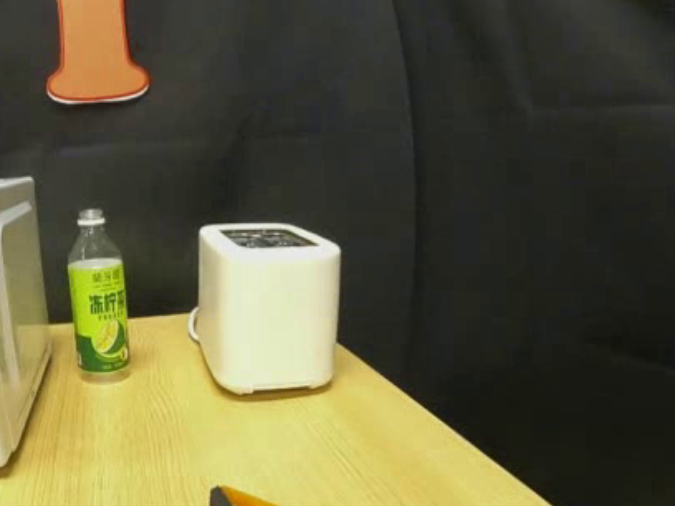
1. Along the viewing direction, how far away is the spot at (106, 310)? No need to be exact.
510 millimeters.
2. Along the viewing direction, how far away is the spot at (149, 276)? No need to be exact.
782 millimeters.
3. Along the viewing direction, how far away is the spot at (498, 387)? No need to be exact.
859 millimeters.
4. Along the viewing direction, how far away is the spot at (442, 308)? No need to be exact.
927 millimeters.
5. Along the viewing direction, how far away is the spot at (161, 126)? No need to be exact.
748 millimeters.
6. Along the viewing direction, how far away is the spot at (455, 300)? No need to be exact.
907 millimeters.
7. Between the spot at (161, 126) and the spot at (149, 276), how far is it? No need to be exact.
267 millimeters.
